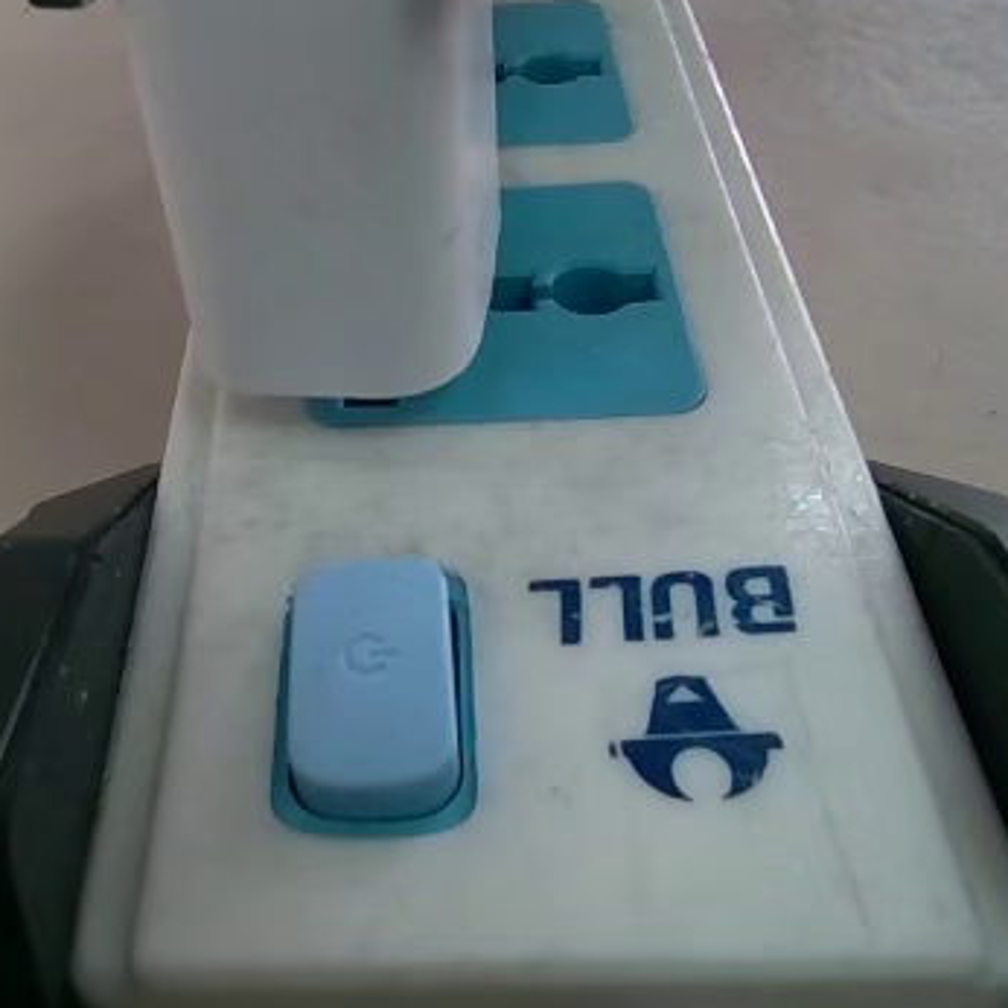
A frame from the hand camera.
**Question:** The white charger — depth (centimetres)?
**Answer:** about 6.6 centimeters

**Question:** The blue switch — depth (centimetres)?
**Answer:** about 7.4 centimeters

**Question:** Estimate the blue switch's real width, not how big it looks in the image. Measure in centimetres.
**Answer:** about 1.1 centimeters

